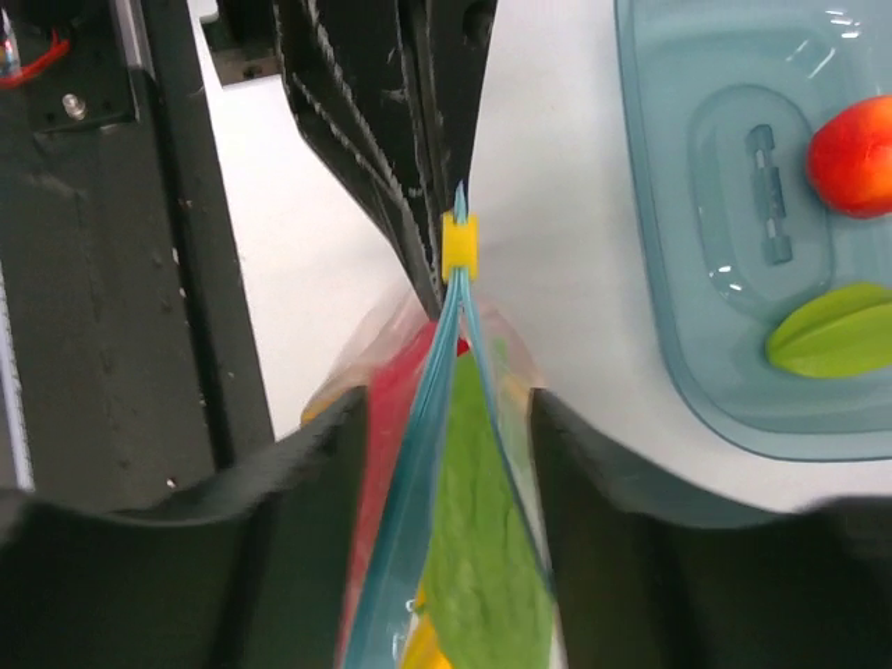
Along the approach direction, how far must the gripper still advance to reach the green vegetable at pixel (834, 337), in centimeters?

13.8 centimeters

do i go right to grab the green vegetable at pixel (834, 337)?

yes

